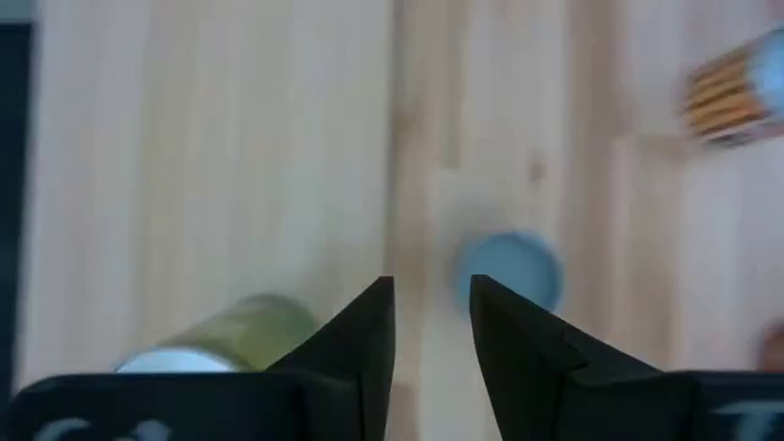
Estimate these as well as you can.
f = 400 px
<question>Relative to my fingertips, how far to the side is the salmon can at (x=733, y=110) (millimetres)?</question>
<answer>Right 197 mm</answer>
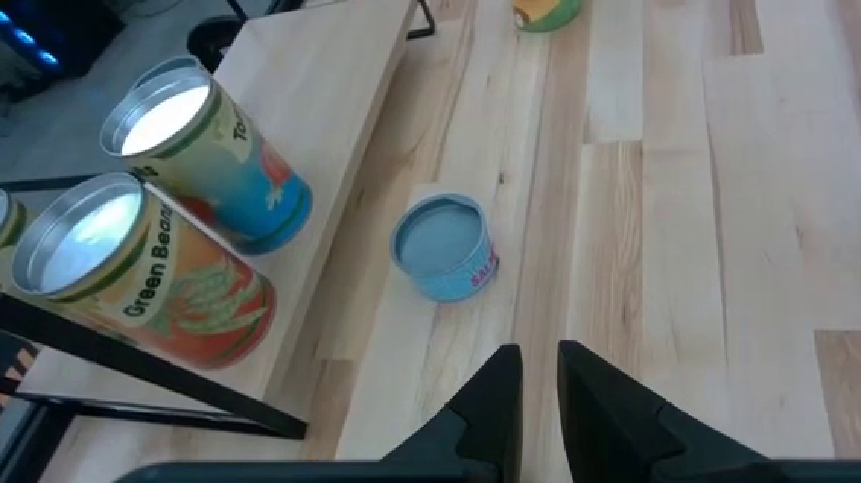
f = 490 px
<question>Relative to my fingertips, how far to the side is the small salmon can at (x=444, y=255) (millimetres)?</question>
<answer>Left 41 mm</answer>
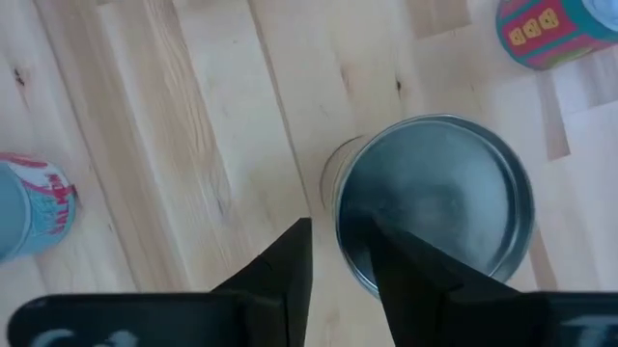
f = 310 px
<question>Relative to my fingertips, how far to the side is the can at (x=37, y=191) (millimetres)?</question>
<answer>Left 162 mm</answer>
